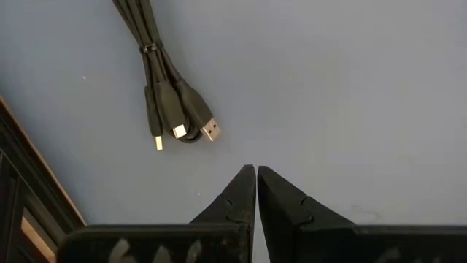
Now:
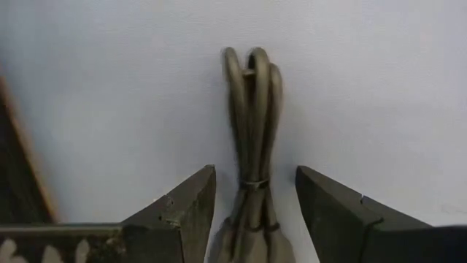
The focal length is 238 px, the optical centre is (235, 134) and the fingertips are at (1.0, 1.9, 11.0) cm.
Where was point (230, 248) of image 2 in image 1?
[153, 100]
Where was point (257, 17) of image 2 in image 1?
out of view
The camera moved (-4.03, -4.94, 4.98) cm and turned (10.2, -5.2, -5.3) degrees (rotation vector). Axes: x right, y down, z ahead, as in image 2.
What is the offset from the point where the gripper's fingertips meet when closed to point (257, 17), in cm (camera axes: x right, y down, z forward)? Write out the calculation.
Match in image 1: out of view, so can't triangulate
Depth: about 9.7 cm
Right of the camera = (x - centre x) * depth / focal length = (257 - 235) * 9.7 / 238 = 0.9 cm
Down from the camera = (y - centre y) * depth / focal length = (17 - 134) * 9.7 / 238 = -4.8 cm
Offset = (right, down, depth) - fingertips = (0.9, -4.8, 9.7) - (1.0, 1.9, 11.0) = (-0.1, -6.7, -1.3) cm
Between the fingers? no
